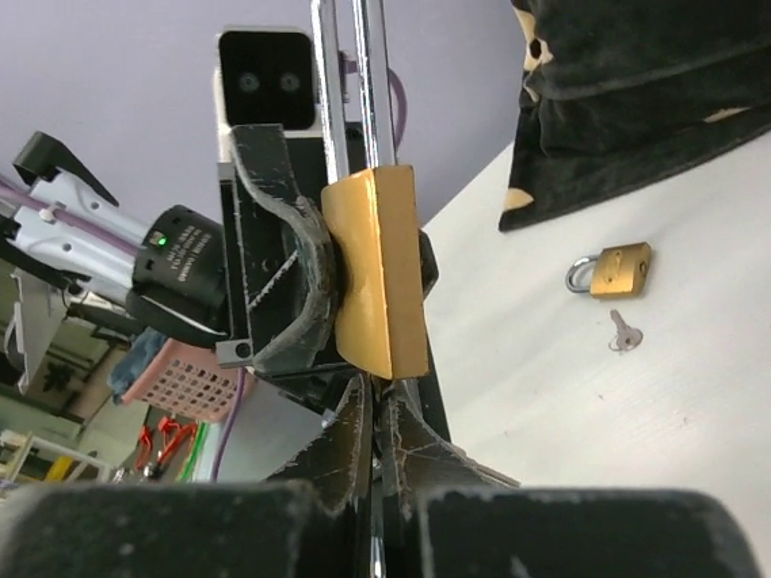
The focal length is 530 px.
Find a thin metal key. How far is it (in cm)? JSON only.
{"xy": [628, 338], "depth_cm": 41.5}
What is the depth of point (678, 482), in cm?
33.6
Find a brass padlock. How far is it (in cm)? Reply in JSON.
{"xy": [619, 274], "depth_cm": 43.2}
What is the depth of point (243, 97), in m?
0.233
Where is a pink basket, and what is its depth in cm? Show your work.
Location: (183, 383)
Endpoints: (145, 371), (236, 391)
Size in the image = √((236 - 145)² + (391 - 371)²) = 93 px
Actual size ≈ 15.5 cm
Depth = focal length · actual size / size in the image = 530 · 15.5 / 93 = 88.3 cm
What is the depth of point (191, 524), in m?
0.033
